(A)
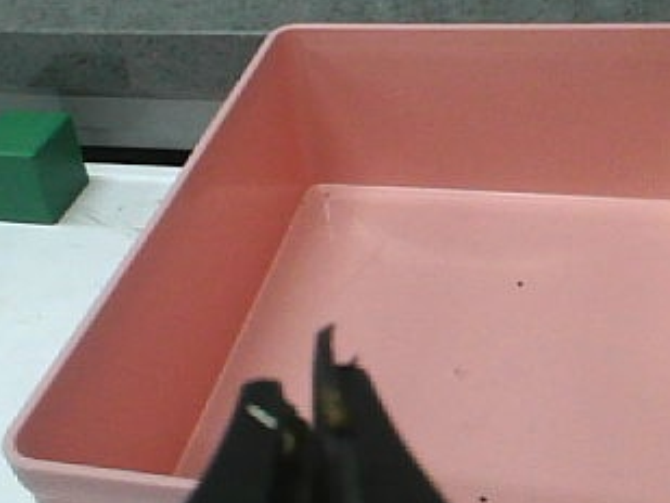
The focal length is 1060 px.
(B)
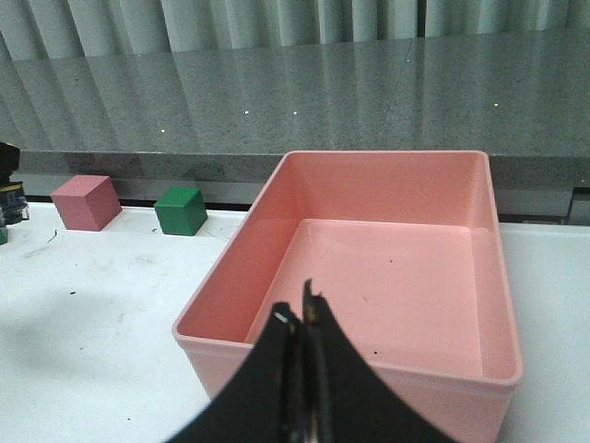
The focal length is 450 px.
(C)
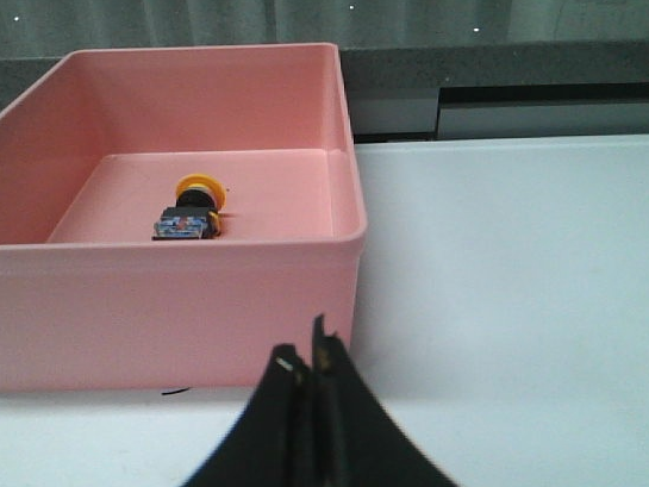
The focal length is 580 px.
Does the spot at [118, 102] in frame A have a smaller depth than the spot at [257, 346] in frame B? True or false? false
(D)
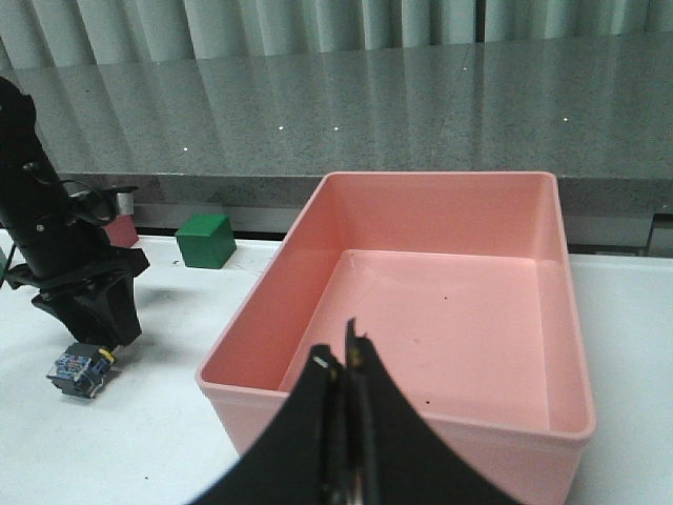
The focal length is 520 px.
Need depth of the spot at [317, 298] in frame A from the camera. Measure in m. approx. 0.540 m
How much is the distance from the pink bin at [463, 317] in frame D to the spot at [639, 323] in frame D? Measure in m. approx. 0.154 m
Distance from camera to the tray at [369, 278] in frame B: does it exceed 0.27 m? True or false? true
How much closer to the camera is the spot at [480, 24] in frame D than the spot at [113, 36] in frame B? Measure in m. 0.257 m
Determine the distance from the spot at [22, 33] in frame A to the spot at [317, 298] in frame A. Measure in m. approx. 0.250 m
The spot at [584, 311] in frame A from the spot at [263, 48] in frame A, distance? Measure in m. approx. 0.207 m
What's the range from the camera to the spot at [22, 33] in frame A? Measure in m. approx. 0.625 m
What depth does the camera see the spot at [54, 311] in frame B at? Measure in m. approx. 0.537 m
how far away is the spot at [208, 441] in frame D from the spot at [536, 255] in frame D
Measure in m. approx. 0.374 m
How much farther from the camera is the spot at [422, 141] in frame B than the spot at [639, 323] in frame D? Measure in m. 0.111 m
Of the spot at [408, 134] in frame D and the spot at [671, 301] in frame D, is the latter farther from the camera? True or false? false
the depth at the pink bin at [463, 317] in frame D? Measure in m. approx. 0.502 m
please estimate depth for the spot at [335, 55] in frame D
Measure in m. approx. 1.040 m
